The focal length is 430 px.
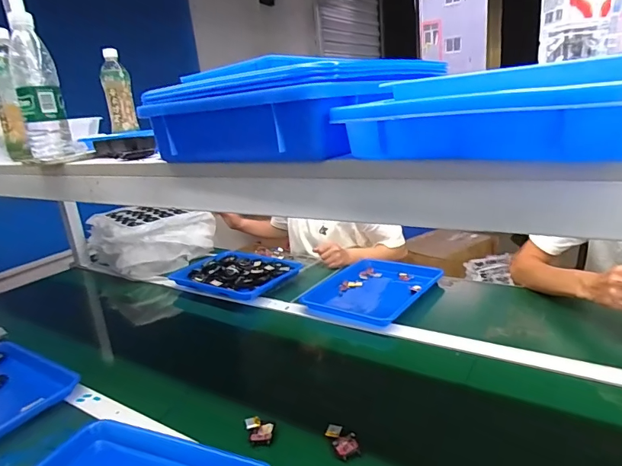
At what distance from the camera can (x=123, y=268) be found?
1.25 m

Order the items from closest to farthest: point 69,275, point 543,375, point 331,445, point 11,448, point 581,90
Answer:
1. point 581,90
2. point 331,445
3. point 11,448
4. point 543,375
5. point 69,275

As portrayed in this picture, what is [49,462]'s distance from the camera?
1.932 ft

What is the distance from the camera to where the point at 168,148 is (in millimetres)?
460

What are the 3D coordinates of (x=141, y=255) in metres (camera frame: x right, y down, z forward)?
(-0.506, 0.067, 1.279)

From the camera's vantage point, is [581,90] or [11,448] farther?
[11,448]

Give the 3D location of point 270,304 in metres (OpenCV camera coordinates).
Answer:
(-0.097, 0.175, 1.043)

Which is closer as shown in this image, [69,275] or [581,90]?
[581,90]

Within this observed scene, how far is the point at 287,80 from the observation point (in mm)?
346

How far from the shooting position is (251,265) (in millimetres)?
1164

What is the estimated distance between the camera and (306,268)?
1253mm

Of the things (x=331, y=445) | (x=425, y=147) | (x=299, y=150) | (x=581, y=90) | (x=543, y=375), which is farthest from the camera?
(x=543, y=375)

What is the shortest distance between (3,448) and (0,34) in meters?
0.65

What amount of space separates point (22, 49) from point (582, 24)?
2.573ft

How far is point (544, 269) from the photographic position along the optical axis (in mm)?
921

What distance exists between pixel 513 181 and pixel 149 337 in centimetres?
165.8

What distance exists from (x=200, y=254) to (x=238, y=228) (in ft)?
0.56

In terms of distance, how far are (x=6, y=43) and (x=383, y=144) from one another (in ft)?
2.27

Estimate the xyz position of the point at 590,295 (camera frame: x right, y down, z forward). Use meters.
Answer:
(0.515, 0.116, 0.789)

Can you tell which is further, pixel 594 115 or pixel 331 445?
pixel 331 445

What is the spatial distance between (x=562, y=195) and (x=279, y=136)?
22.4 cm

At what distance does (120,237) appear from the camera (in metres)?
1.26

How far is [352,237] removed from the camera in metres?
1.31
